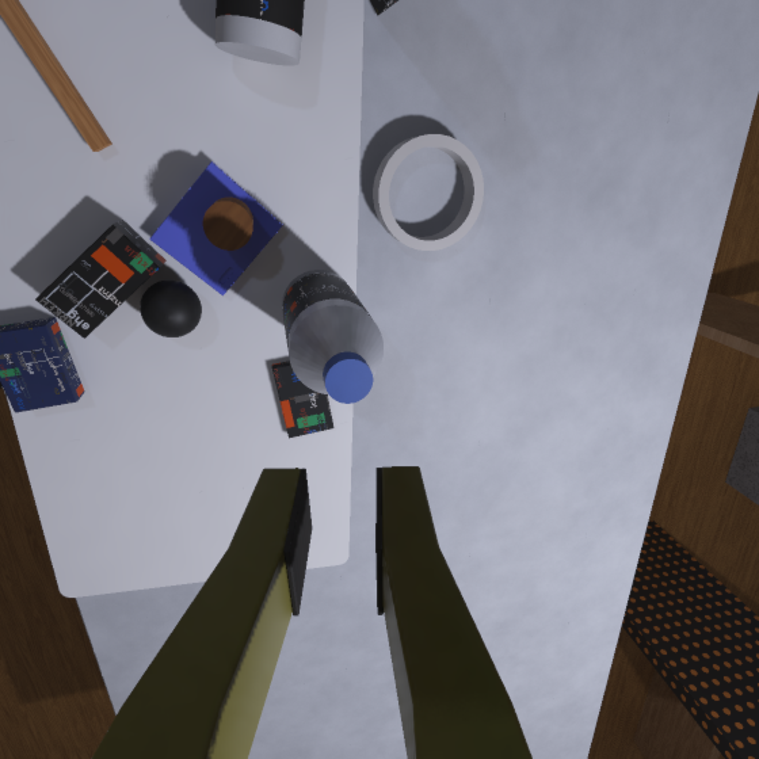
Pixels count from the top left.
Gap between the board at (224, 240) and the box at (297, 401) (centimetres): 8 centimeters
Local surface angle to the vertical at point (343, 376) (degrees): 90°
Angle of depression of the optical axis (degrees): 63°
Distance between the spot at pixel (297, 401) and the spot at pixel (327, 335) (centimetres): 17 centimeters
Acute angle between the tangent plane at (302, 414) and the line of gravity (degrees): 90°
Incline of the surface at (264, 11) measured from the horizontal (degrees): 6°
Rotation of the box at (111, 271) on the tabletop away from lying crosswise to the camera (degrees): 39°
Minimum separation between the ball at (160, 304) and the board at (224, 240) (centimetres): 1 centimeter
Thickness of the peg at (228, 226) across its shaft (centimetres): 4 centimeters
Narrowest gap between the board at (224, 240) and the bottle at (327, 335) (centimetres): 4 centimeters
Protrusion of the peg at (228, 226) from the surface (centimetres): 4 centimeters
